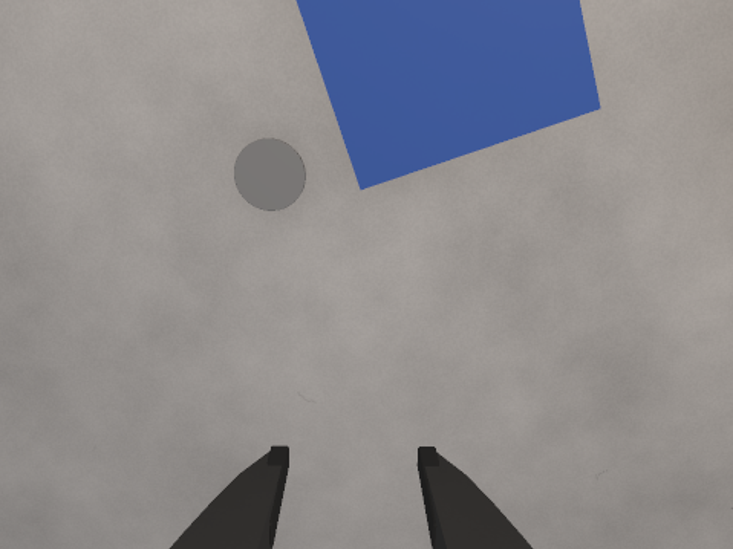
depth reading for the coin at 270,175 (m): 0.168
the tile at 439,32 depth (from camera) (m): 0.155
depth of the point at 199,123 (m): 0.165
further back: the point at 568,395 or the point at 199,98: point at 568,395
